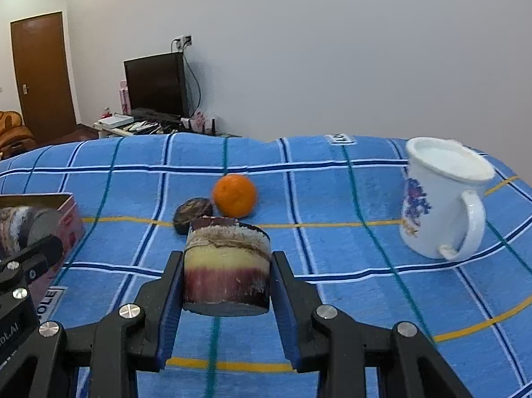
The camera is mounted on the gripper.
With y measured downward from the top of the image, whose center has the higher y number, the orange located at (233, 193) or the black television?

the orange

Would a gripper nudging the blue checked cloth located at (113, 175) straight to the image's closest side edge push it right or left?

left

Sorting items by how far they are from the camera, farthest first, does the orange located at (233, 193) come after the black television?

yes

